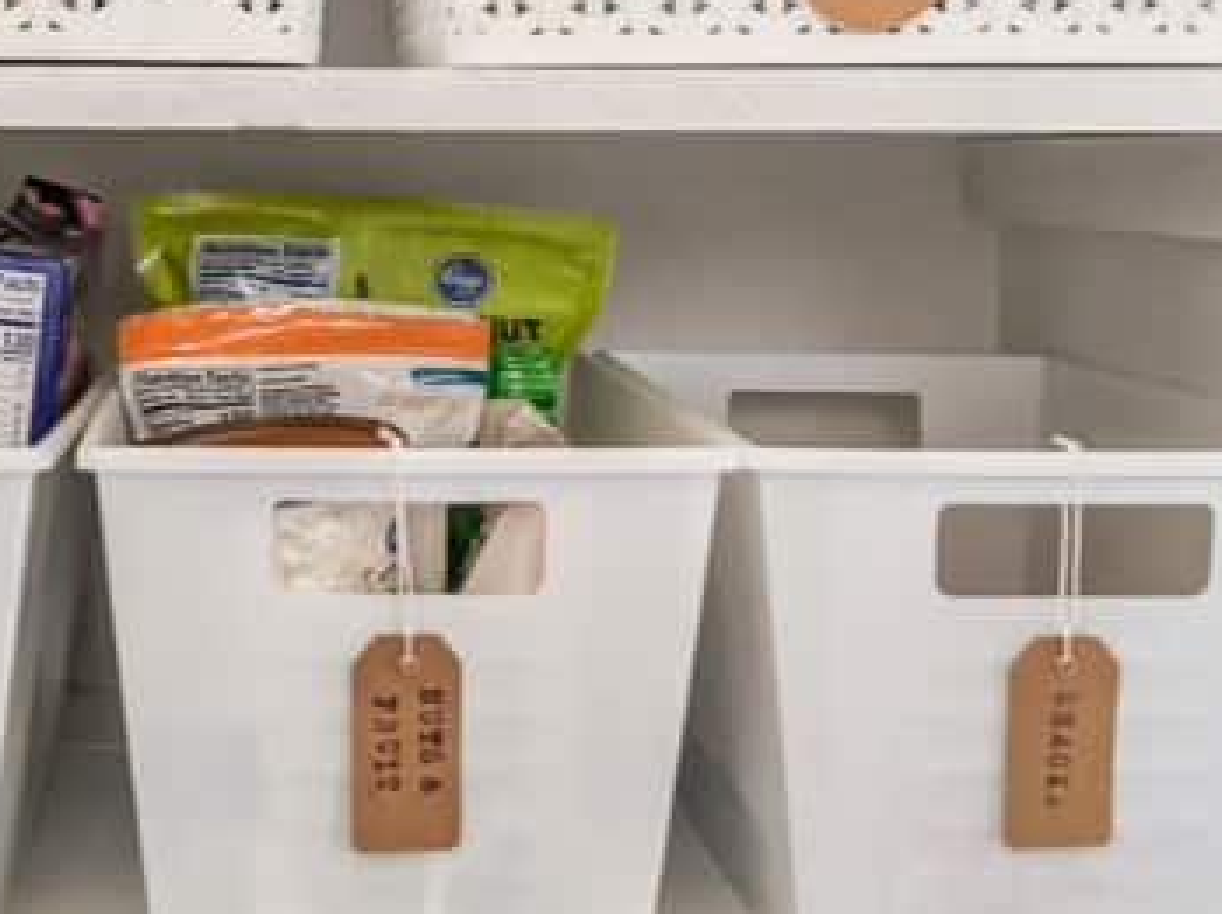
**Question:** Which is nearer in depth, the orange package near (x=306, y=372) or the snack pouch near (x=390, y=264)?
**Answer:** the orange package

